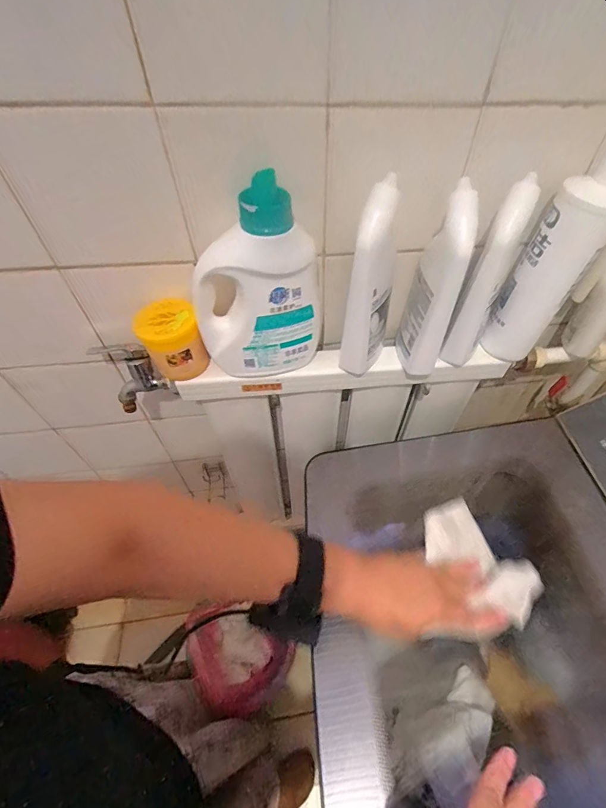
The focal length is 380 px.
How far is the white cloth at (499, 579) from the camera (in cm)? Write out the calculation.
Endpoints: (424, 515), (530, 614)
Physical size ≈ 16.8 cm
Size in the image = sqrt((530 - 424)^2 + (614 - 515)^2) = 145 px
Depth = focal length * physical size / size in the image = 380 * 16.8 / 145 = 44.0 cm
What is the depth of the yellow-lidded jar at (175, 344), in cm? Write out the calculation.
Endpoints: (156, 300), (183, 381)
Physical size ≈ 10.9 cm
Size in the image = sqrt((183 - 156)^2 + (381 - 300)^2) = 85 px
Depth = focal length * physical size / size in the image = 380 * 10.9 / 85 = 48.7 cm
